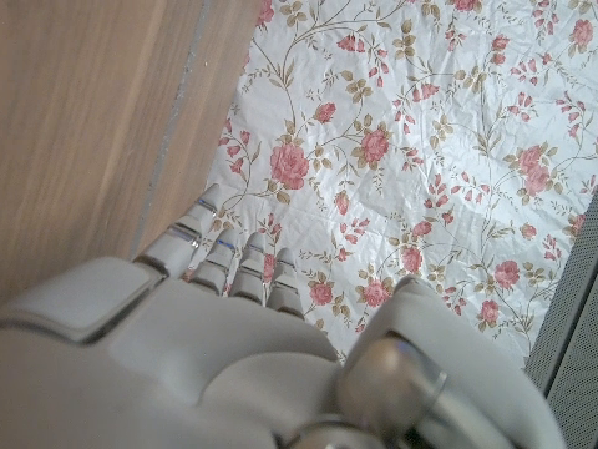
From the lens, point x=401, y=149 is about 59.6 cm away.
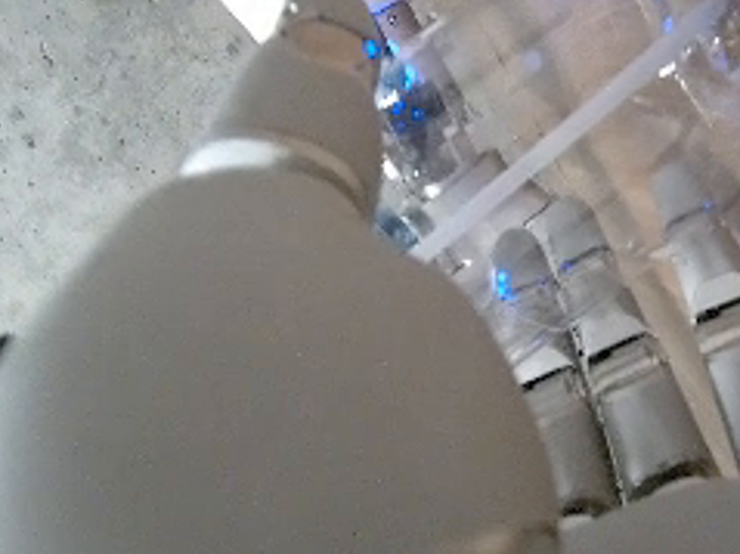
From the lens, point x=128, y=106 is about 76.8 cm away.
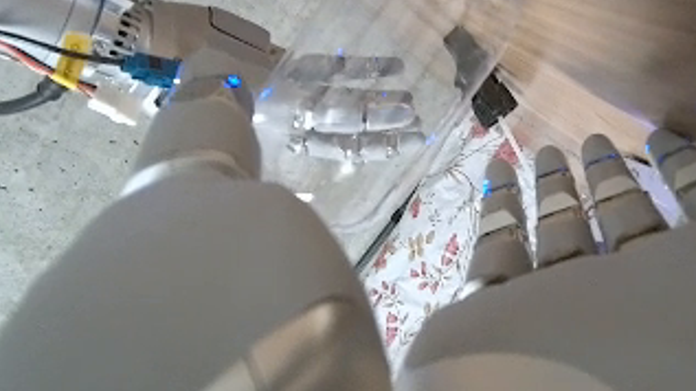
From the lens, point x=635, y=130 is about 20.5 cm away.
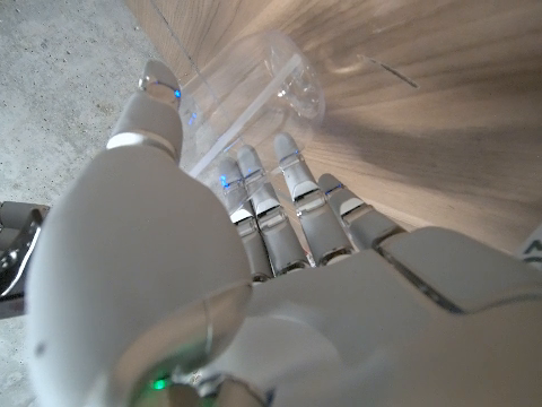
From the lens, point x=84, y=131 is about 55.5 cm away.
